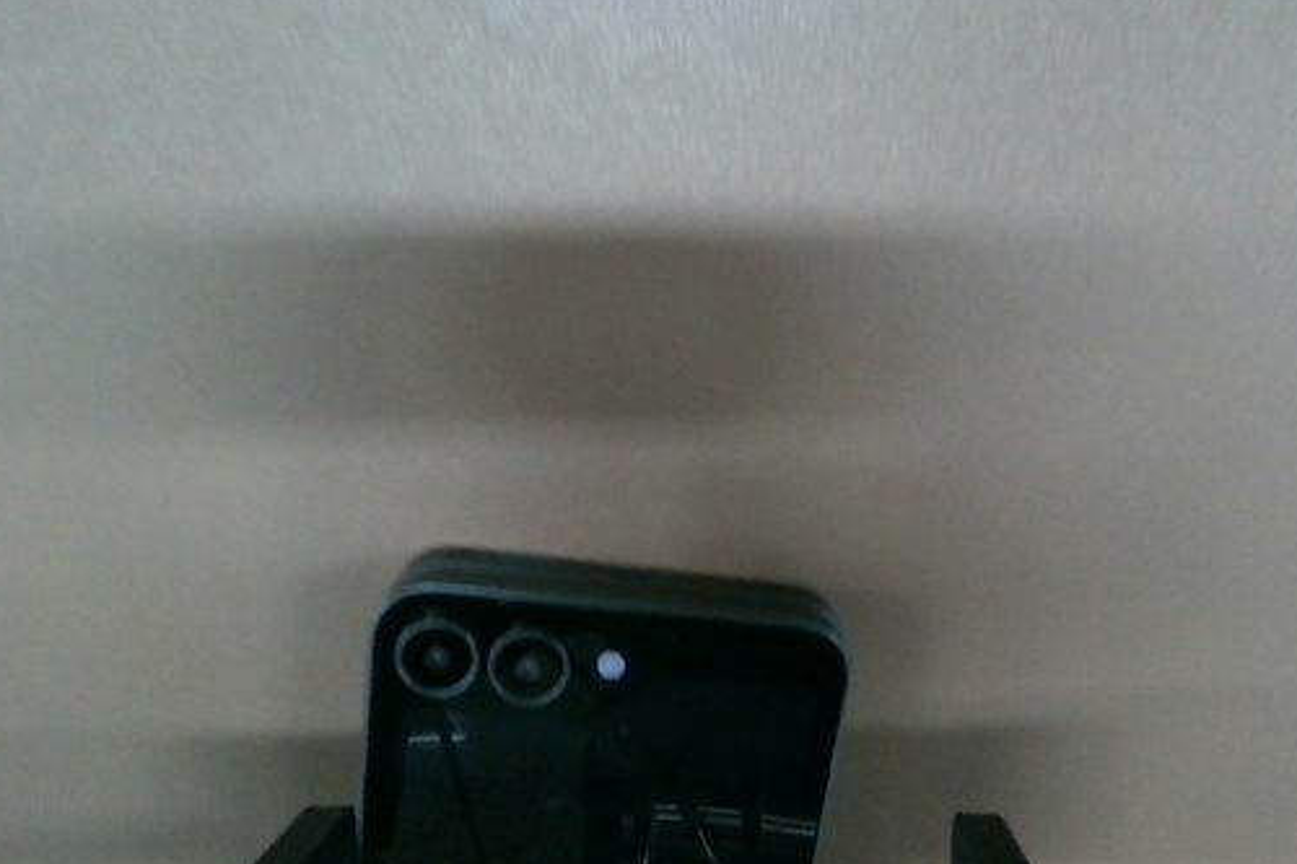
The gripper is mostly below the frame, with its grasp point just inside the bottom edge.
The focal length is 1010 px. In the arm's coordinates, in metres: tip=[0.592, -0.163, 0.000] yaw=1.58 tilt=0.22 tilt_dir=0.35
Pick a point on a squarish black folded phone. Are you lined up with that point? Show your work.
Squarish black folded phone: at (597, 831)
Where the gripper would land: (658, 832)
Offset right in the picture ≈ -0.009 m
Offset up in the picture ≈ 0.009 m
Picture right, in the arm's axes = (cos(yaw), sin(yaw)) = (cos(1.58), sin(1.58)) = (-0.009, 1.000)
Picture up, in the arm's axes = (-sin(yaw), cos(yaw)) = (-1.000, -0.009)
Move = offset right · picture right + offset up · picture up = -0.009 · (-0.009, 1.000) + 0.009 · (-1.000, -0.009) = (-0.009, -0.009) m
New position = tip + move = (0.592, -0.163) + (-0.009, -0.009) = (0.583, -0.172) m
Length of the move = √((-0.009)² + (-0.009)²) = 0.013 m
Lined up (within 0.02 m)? 0.013 < 0.02, so yes
